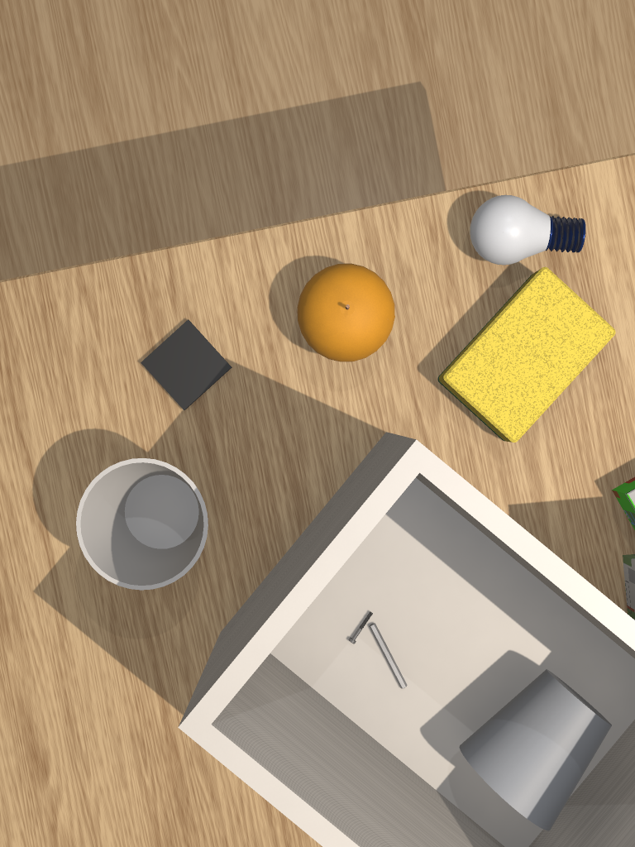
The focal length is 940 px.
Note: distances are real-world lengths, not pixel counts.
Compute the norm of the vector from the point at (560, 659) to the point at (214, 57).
From the point at (560, 659) to the point at (214, 57) it is 125.6 cm.
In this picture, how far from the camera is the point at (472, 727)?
The camera is separated from the point at (472, 727) by 71.9 cm.
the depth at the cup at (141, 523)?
The cup at (141, 523) is at a depth of 71.7 cm.
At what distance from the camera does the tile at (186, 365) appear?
The distance between the lens and the tile at (186, 365) is 71.3 cm.
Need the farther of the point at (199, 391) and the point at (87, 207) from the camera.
Of the point at (199, 391) and the point at (87, 207), the camera is farther from the point at (87, 207).
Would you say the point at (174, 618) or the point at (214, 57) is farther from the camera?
In terms of distance to the camera, between the point at (174, 618) and the point at (214, 57) the larger belongs to the point at (214, 57).
